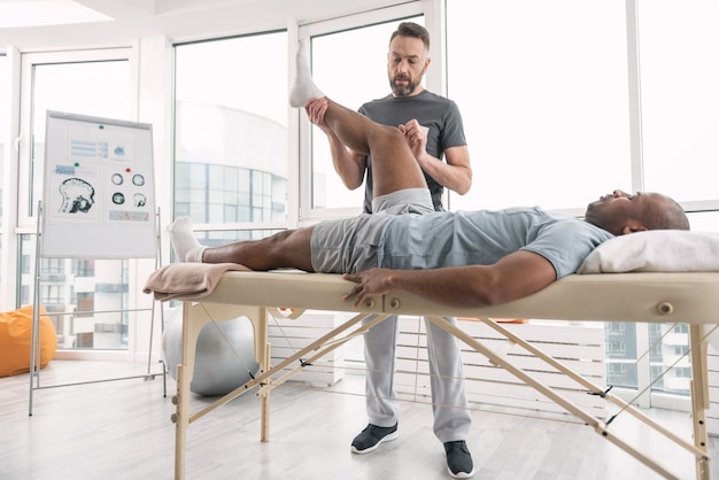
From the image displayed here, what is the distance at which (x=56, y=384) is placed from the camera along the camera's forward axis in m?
2.69

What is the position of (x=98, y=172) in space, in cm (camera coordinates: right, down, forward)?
(-132, -34, 259)

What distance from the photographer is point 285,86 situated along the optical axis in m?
3.22

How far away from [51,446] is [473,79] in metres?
2.45

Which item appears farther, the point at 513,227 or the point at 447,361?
the point at 447,361

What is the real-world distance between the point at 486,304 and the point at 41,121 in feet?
12.2

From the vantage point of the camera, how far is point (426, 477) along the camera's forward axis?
57.8 inches

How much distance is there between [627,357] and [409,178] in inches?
63.9

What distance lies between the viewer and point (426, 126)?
176cm

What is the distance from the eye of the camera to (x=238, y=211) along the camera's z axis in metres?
3.28

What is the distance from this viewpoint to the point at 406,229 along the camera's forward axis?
1.19 meters

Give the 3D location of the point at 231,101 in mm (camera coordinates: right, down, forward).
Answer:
(-840, -908, 3361)

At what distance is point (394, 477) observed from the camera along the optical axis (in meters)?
1.46

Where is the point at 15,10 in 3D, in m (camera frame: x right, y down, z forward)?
(-2.23, -1.48, 3.32)

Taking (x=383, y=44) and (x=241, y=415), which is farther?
(x=383, y=44)

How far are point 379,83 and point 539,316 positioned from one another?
229 centimetres

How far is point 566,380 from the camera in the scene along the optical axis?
81.7 inches

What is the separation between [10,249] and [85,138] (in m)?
1.38

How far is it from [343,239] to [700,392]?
894mm

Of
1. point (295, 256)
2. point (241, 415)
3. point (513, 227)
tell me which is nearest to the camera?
point (513, 227)

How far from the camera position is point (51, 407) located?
2.21 m

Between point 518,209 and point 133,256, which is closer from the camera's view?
point 518,209

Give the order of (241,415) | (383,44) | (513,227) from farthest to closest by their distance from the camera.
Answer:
(383,44) > (241,415) > (513,227)
